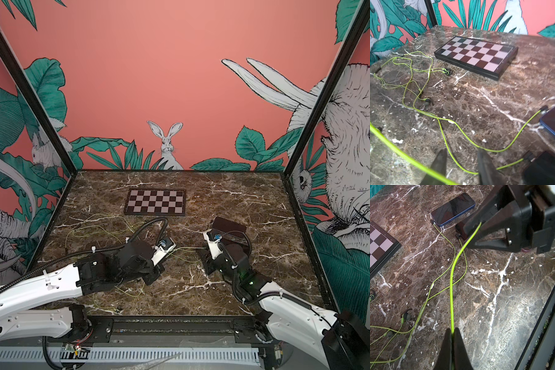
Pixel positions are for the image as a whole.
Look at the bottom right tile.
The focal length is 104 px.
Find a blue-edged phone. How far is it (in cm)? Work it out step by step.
Position in the image: (452, 209)
Endpoints: (434, 220), (472, 198)
Apparent span = √((472 − 434)² + (220 − 198)²) = 44 px
Actual span ≈ 14.9 cm
Distance = focal length × actual span / apparent span = 104 × 14.9 / 44 = 35.2 cm
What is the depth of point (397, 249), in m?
0.33
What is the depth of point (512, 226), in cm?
12.2
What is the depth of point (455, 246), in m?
0.32
